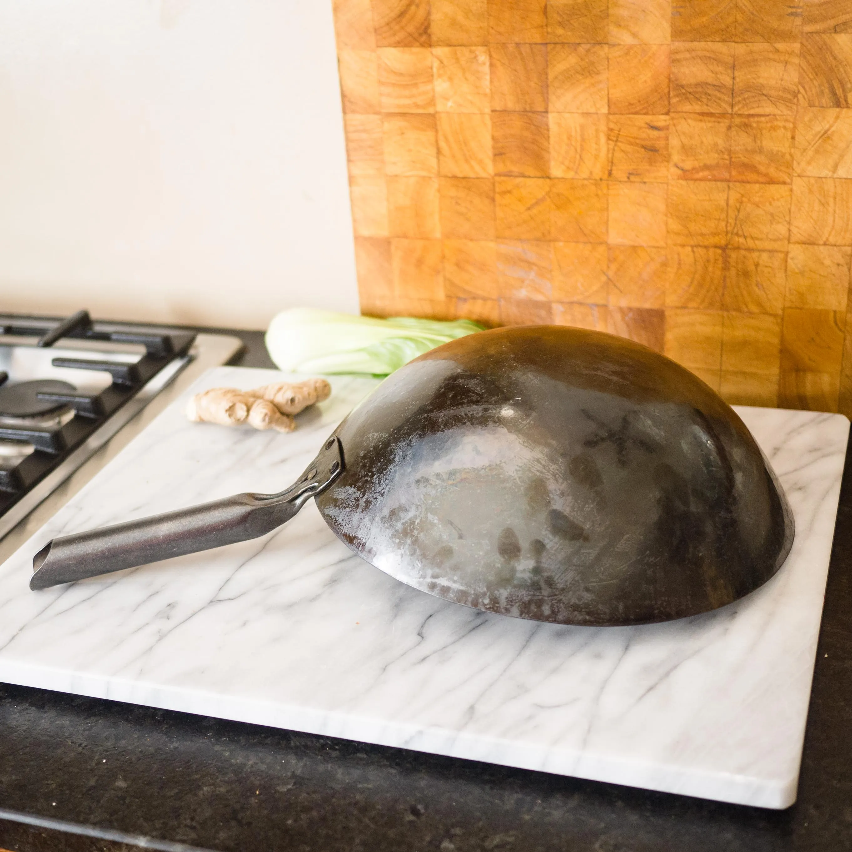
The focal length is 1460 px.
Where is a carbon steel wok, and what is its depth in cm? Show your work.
Position in the image: (515, 489)
Opposite edges: (40, 550), (771, 474)
Apparent span = √((771 − 40)² + (550 − 474)²) = 735 px
Real span ≈ 47.0 cm
Depth = focal length × real span ÷ apparent span = 1460 × 47.0 ÷ 735 = 93.4 cm
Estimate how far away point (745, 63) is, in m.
1.121
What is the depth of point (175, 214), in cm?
144.0
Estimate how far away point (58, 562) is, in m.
1.010
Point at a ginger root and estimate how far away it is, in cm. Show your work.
Position in the image: (258, 404)
Opposite edges: (186, 412), (330, 393)
Apparent span = √((330 − 186)² + (412 − 393)²) = 145 px
Real span ≈ 12.0 cm
Depth = focal length × real span ÷ apparent span = 1460 × 12.0 ÷ 145 = 120.8 cm
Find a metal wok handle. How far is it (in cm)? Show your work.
Position in the image: (183, 527)
Opposite edges: (32, 576), (342, 471)
Apparent span = √((342 − 32)² + (576 − 471)²) = 327 px
Real span ≈ 22.4 cm
Depth = focal length × real span ÷ apparent span = 1460 × 22.4 ÷ 327 = 100.0 cm
